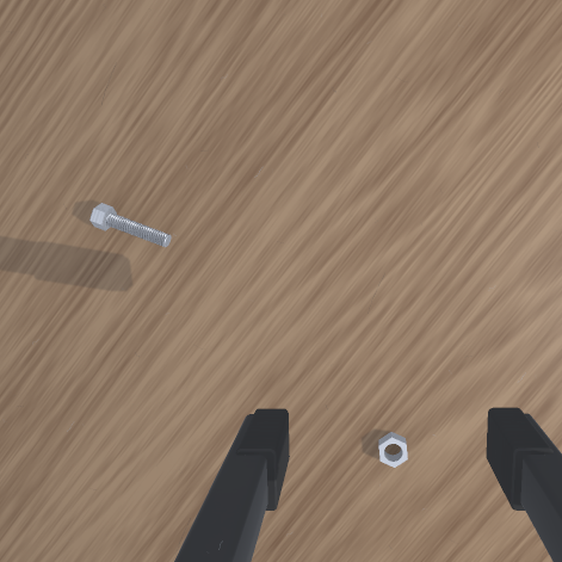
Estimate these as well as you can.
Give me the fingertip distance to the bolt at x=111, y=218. 0.209 m.
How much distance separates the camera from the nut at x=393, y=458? 0.294 m.
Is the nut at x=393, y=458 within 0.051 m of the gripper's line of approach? No.
